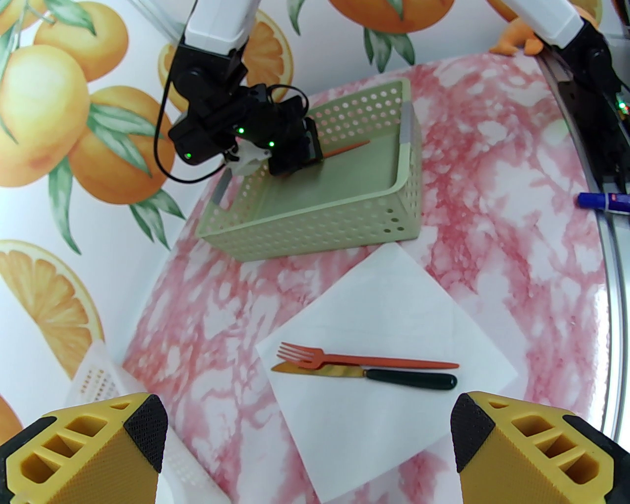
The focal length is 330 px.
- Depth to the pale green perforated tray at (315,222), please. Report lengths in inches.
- 13.6 in.
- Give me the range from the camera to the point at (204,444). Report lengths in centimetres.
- 33.4 cm.
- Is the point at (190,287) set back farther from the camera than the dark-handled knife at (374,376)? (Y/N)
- Y.
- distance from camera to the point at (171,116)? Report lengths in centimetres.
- 67.5 cm.
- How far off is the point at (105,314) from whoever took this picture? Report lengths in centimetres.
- 54.8 cm.
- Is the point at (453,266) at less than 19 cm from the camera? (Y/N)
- N.
